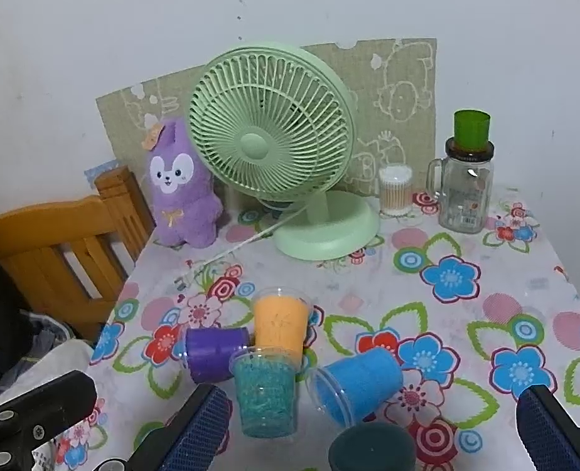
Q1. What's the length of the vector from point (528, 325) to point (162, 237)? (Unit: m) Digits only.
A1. 0.610

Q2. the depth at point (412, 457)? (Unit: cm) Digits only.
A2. 23.0

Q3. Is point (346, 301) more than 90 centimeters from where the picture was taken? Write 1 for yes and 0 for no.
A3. 0

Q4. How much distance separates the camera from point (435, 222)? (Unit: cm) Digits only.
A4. 60.4

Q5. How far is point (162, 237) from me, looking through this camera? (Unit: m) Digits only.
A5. 0.689

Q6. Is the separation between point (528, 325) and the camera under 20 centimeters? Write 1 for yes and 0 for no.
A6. 0

